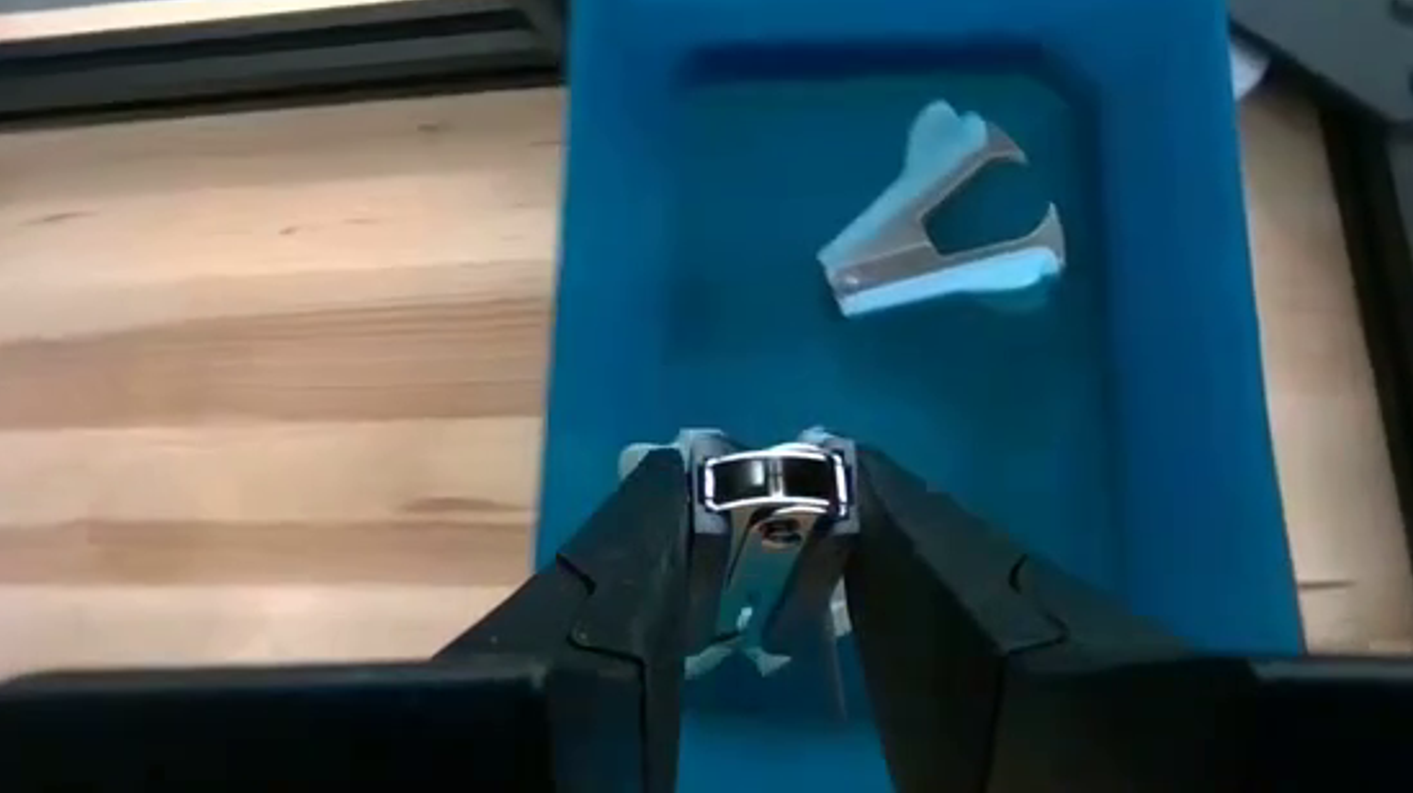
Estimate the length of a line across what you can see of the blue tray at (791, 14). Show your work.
Physical size ~ 12.7 cm
Opposite edges: (564, 222), (1247, 266)
Apparent size = sqrt((1247 - 564)**2 + (266 - 222)**2) = 684 px
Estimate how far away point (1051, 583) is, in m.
0.069
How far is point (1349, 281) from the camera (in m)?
0.203
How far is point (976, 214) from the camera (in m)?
0.207
